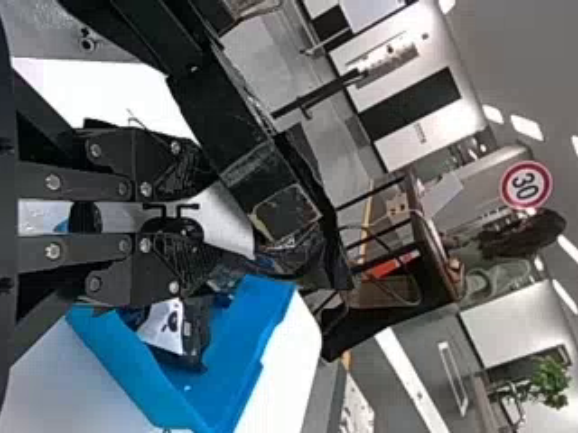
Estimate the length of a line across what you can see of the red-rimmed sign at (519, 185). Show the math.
Real size ≈ 40.7 cm
Edge pixels: (501, 185), (551, 185)
Size in the image = 551 - 501 = 50 px
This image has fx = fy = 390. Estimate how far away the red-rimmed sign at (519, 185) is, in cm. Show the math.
Distance = focal length × real size / size in the image = 390 × 40.7 / 50 = 317.5 cm
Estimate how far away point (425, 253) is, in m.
1.753
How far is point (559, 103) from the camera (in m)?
4.171
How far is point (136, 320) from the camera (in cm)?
37.7
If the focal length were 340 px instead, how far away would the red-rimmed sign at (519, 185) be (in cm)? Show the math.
Distance = focal length × real size / size in the image = 340 × 40.7 / 50 = 276.8 cm
